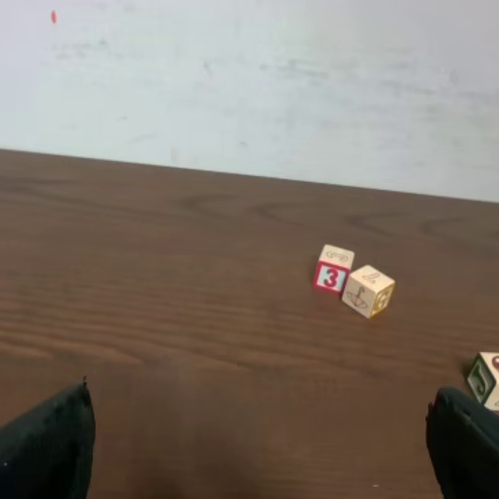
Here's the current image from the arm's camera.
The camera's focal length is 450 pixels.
### please estimate depth for the frog-marked block at column 337, row 258
Reply in plain English.
The distance between the lens and the frog-marked block at column 337, row 258 is 40.5 cm.

### Tell me which way, left or right, the TCP should go for the frog-marked block at column 337, row 258. Reply in plain English.
Relative to the gripper, the frog-marked block at column 337, row 258 is on the right.

